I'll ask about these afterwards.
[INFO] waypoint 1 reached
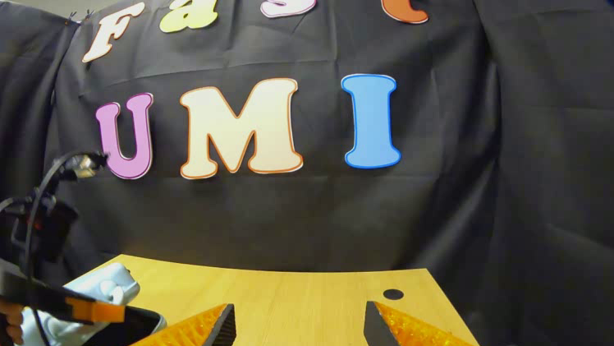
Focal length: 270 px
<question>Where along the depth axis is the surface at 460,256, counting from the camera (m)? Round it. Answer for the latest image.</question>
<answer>0.76m</answer>
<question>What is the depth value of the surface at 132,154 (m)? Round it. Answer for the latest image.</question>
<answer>0.75m</answer>
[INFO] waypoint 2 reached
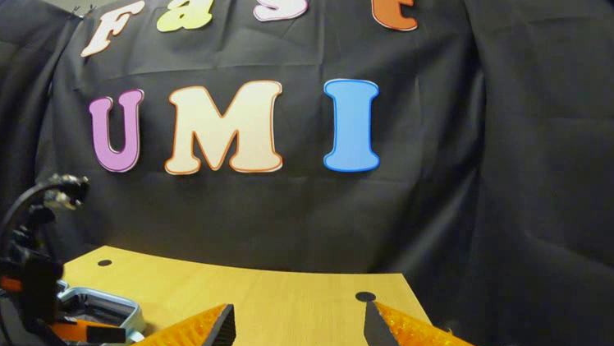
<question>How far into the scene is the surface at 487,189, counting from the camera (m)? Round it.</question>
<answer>0.73m</answer>
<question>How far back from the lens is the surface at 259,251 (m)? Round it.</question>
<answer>0.79m</answer>
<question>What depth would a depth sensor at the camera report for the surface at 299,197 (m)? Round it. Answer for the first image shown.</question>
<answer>0.76m</answer>
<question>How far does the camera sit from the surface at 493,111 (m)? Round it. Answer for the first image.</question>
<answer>0.69m</answer>
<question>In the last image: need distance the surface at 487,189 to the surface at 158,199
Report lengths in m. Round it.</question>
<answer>1.09m</answer>
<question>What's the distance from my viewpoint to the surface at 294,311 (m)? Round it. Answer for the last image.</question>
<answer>0.53m</answer>
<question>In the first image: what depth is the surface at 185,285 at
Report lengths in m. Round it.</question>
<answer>0.64m</answer>
